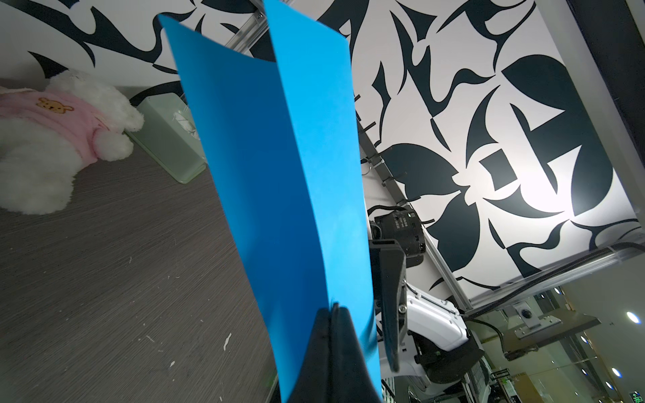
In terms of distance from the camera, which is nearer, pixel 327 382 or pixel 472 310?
pixel 327 382

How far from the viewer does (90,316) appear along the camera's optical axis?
34.4cm

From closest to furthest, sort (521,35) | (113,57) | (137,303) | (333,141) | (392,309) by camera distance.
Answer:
(333,141) < (392,309) < (137,303) < (113,57) < (521,35)

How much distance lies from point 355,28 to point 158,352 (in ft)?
2.655

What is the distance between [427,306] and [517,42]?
0.629 meters

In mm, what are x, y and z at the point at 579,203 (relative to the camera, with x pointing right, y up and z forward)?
(673, -24, 599)

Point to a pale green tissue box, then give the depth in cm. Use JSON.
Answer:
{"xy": [167, 147], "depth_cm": 56.0}

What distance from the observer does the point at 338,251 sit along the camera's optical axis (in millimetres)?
94

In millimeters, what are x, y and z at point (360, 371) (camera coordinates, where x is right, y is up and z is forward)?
(9, -47, 63)

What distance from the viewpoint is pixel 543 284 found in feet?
2.093

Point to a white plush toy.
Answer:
[52,139]

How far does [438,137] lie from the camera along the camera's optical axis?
2.080 ft

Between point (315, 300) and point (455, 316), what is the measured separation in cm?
41.7

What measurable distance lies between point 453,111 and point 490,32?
185 millimetres

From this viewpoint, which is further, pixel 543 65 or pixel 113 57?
pixel 543 65

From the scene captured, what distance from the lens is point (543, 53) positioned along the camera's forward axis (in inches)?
21.43

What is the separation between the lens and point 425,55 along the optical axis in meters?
0.596

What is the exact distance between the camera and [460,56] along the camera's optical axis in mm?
581

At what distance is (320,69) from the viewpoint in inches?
2.93
